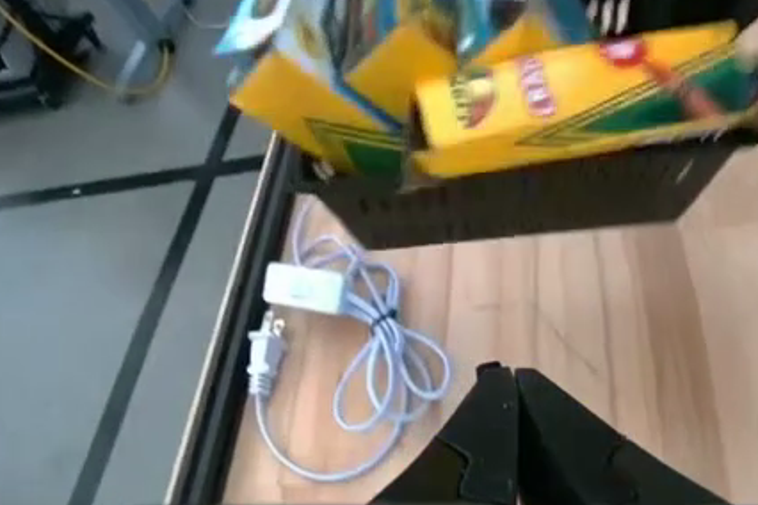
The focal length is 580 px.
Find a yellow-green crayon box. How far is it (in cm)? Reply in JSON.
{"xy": [399, 41], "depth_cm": 16.0}
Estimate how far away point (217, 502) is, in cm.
33.2
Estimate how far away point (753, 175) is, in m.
0.350
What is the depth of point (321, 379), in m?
0.358
